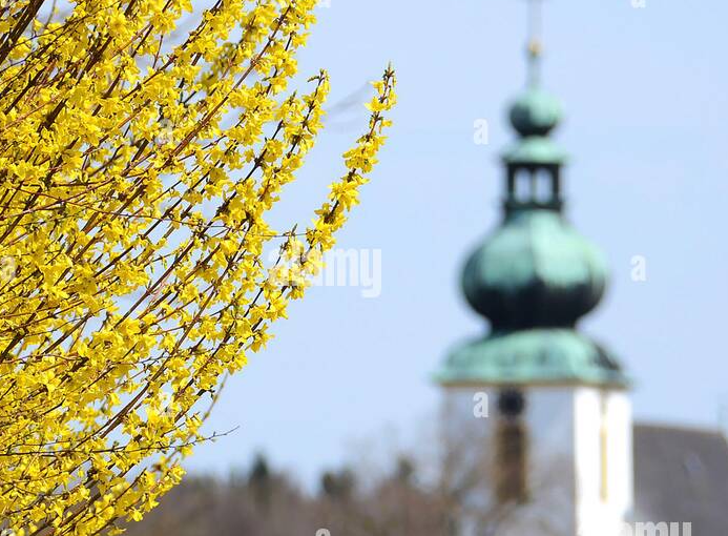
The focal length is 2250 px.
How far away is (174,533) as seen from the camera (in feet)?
155

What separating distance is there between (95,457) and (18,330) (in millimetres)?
494

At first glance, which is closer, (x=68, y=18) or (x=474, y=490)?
(x=68, y=18)

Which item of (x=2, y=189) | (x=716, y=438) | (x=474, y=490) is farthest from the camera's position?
(x=716, y=438)

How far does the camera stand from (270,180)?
6.67 meters

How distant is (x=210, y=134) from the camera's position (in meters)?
6.65

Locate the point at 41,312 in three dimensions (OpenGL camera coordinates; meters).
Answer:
(-0.93, -0.13, -6.47)

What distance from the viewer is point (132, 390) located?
662cm

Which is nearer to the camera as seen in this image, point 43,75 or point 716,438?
point 43,75

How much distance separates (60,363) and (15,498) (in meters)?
0.41

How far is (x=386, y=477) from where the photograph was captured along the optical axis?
206ft

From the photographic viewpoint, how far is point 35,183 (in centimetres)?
624

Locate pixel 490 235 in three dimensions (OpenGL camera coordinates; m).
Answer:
(3.53, 0.90, -63.23)

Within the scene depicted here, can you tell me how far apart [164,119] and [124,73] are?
7.8 inches

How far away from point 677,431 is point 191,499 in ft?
59.8

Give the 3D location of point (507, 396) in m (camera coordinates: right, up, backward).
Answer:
(4.32, -3.87, -67.70)

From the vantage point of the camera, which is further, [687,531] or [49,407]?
[687,531]

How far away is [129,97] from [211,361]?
805mm

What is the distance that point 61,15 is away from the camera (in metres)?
6.82

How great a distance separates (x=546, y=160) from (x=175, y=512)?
16.6 meters

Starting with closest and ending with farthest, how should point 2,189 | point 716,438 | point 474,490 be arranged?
1. point 2,189
2. point 474,490
3. point 716,438

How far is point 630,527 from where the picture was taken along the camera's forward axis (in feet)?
231

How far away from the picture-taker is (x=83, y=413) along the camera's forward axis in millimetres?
6580
